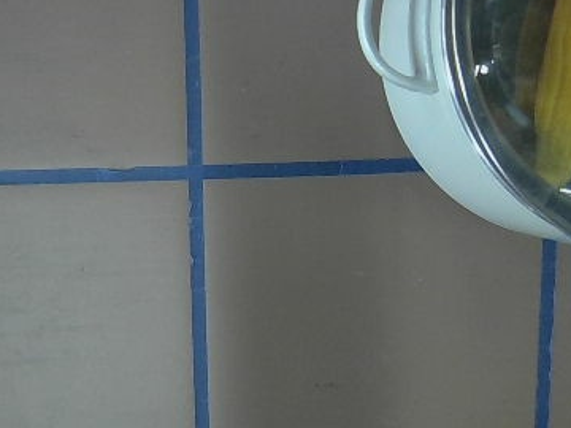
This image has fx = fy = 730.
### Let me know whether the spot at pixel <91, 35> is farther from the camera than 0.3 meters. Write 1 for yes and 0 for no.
1

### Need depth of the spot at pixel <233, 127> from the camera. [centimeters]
48.9 centimeters

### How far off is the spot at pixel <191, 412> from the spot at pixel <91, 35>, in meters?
0.267 meters

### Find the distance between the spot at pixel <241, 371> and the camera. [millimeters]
510 millimeters

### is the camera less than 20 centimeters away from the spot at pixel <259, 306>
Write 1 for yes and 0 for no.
0

